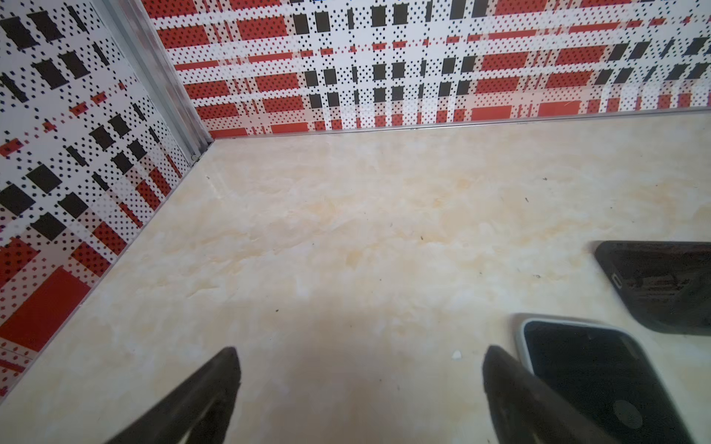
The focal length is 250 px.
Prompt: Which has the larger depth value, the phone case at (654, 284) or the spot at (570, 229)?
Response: the spot at (570, 229)

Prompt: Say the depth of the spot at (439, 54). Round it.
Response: roughly 39 cm

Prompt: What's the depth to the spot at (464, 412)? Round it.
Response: roughly 15 cm

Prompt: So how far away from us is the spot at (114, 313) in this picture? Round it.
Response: roughly 22 cm

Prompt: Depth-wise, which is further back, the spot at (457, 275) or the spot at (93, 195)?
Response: the spot at (93, 195)

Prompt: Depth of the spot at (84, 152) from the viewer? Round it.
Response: roughly 29 cm

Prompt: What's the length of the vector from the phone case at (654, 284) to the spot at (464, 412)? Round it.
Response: roughly 18 cm

